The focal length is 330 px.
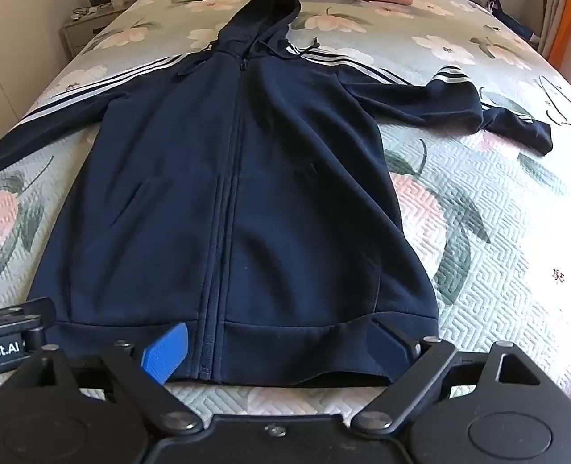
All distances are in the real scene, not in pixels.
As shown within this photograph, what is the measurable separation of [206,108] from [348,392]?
0.457 meters

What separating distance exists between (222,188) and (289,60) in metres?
0.367

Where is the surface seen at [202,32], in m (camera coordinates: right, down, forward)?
(-0.220, -0.537, 0.754)

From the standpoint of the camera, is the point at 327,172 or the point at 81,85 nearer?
the point at 327,172

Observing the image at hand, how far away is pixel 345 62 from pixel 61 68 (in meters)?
1.672

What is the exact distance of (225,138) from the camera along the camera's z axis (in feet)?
1.514

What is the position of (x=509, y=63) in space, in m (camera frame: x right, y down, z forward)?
(0.715, -0.544, 0.779)

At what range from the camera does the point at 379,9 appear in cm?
93.9

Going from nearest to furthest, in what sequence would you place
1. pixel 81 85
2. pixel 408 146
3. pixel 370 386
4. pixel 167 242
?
pixel 370 386 < pixel 167 242 < pixel 408 146 < pixel 81 85

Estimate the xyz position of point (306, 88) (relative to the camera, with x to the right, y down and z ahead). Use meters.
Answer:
(0.038, -0.254, 0.547)

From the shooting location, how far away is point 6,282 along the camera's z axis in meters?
0.326

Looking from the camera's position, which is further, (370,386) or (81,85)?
(81,85)

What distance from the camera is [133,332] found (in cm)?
29.4

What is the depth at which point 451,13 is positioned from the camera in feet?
3.446

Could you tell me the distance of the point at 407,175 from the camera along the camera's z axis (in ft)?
1.432

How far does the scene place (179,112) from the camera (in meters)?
0.496

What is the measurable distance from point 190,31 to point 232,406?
89.4 centimetres

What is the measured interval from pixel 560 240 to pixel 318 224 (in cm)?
38.6

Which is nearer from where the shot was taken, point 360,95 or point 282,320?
point 282,320

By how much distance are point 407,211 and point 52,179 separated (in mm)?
529

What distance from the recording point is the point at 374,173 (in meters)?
0.401

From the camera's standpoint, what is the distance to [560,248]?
0.372 meters

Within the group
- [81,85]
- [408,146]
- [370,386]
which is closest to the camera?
[370,386]
